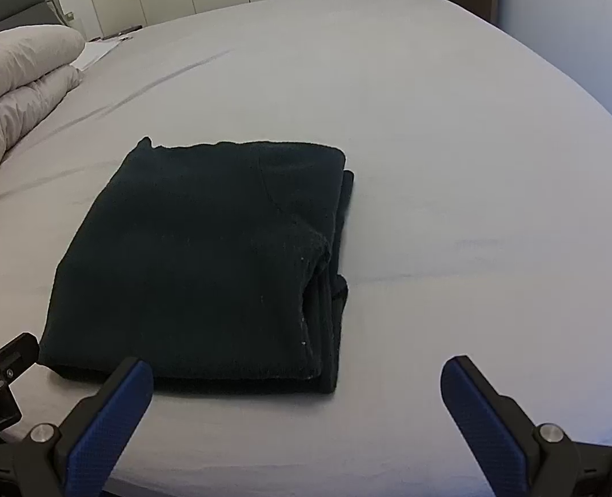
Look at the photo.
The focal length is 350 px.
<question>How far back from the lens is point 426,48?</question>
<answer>64.8 centimetres.</answer>
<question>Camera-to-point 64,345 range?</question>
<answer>21.8 centimetres.</answer>
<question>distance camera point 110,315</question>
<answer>23.5 centimetres.</answer>
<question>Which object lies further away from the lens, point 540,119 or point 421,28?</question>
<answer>Point 421,28.</answer>
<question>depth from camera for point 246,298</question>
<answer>22.9 centimetres.</answer>
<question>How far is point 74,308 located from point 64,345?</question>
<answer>3.1 centimetres.</answer>
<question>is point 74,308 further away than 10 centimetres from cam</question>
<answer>Yep.</answer>
